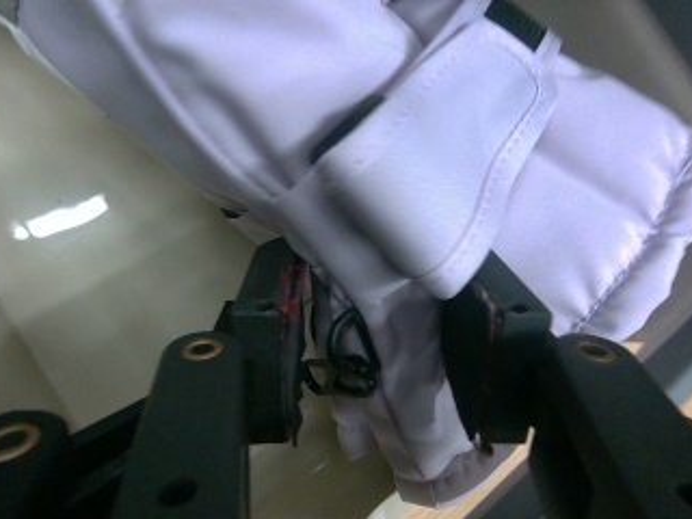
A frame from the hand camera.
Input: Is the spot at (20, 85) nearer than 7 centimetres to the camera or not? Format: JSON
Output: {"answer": false}
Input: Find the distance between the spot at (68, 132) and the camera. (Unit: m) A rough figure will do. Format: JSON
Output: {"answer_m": 0.15}
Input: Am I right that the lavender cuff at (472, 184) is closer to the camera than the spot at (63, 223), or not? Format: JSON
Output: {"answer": true}
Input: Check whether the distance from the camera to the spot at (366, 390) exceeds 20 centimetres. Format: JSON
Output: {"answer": false}
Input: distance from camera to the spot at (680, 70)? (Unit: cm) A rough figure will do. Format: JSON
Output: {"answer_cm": 13}
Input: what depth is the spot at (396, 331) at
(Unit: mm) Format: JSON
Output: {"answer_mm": 92}
